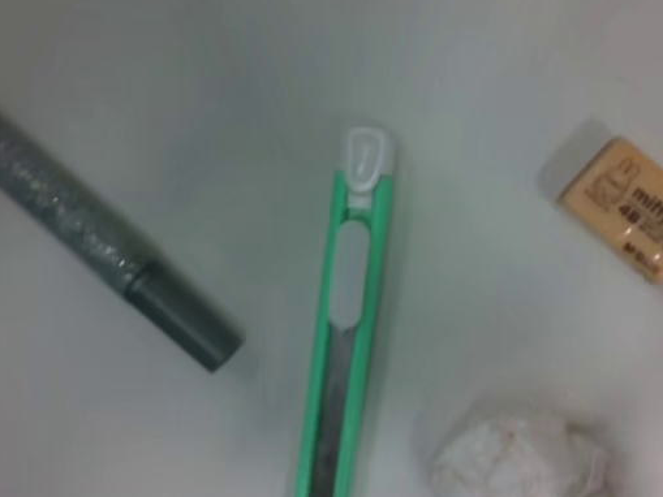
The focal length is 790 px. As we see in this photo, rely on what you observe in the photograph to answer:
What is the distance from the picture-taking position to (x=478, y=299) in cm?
21.2

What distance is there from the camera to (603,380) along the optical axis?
8.22 inches

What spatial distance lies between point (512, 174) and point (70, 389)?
0.452ft

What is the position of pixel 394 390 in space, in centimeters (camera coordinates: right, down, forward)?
(1.7, 3.9, 21.6)

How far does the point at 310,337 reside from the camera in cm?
21.8

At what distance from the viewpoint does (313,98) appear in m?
0.214

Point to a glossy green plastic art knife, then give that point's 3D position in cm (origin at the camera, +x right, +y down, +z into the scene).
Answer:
[343,341], at (0.3, 2.5, 21.0)

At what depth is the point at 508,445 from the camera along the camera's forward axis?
0.195m

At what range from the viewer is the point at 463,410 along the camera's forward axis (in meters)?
0.214

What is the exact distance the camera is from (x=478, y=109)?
8.21 inches

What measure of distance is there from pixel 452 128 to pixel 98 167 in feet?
0.327

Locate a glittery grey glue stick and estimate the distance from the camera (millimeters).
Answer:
(70, 224), 220 millimeters

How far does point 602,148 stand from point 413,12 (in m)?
0.061

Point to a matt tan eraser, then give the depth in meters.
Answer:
(638, 210), 0.193 meters

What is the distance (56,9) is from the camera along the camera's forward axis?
0.730ft

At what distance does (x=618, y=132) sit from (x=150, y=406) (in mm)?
148

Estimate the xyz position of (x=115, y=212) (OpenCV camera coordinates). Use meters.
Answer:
(-0.061, -0.010, 0.224)
